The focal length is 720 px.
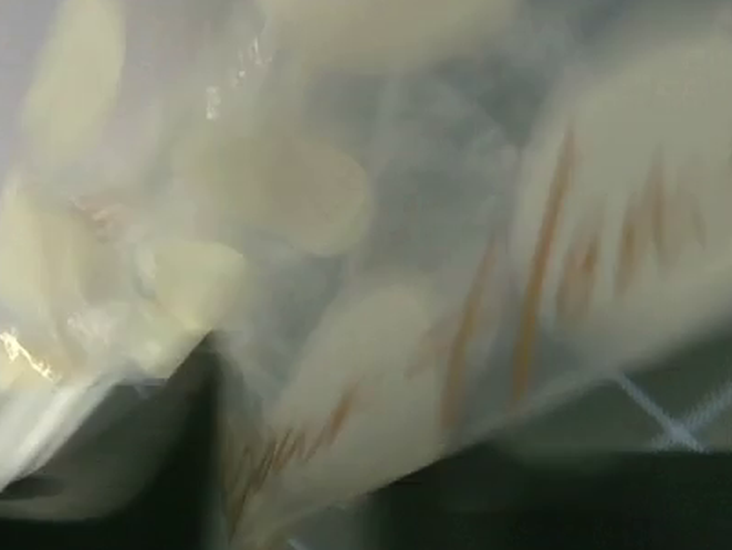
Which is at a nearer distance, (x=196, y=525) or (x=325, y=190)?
(x=196, y=525)

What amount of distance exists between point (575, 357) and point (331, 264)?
0.225 feet

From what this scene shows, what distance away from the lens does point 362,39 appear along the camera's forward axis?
183mm

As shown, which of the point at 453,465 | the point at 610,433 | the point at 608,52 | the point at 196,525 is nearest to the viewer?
the point at 453,465

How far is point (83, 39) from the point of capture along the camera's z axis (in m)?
0.200

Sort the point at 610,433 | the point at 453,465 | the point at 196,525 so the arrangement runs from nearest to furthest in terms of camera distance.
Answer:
the point at 453,465 < the point at 196,525 < the point at 610,433

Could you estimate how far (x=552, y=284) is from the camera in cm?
18.5

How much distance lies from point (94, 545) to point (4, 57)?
0.195 metres

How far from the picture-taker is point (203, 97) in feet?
0.646

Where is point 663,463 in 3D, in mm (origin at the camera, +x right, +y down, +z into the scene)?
(15, 9, 37)

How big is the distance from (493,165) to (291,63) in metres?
0.060

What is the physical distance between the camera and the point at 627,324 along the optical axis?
0.601 feet

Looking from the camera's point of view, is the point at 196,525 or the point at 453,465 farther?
the point at 196,525

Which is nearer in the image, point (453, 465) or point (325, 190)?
point (453, 465)

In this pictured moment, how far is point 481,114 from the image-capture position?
0.594ft

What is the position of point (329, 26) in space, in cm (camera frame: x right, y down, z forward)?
(-1.0, -6.5, 18.4)

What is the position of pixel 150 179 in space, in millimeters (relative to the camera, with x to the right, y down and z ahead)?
(-58, -26, 188)

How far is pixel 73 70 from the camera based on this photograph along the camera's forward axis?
20.1 centimetres

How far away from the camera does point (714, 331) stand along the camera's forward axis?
0.587 feet

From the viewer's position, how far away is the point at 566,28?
0.561ft

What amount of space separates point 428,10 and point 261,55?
4.6cm

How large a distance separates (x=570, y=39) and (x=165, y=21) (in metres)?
0.107

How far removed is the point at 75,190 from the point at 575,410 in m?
0.146
